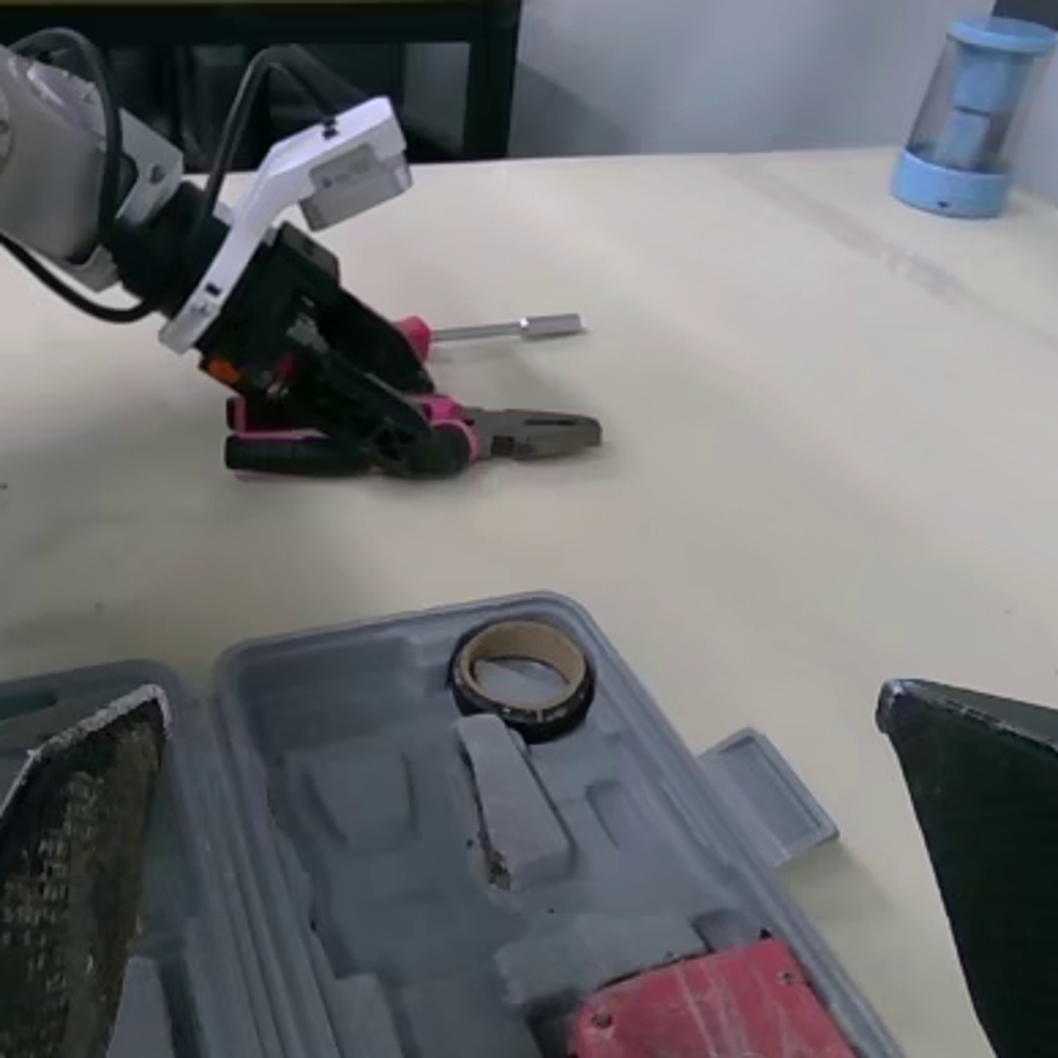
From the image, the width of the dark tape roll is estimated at 4.3cm.
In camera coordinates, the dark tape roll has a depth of 33.6cm.
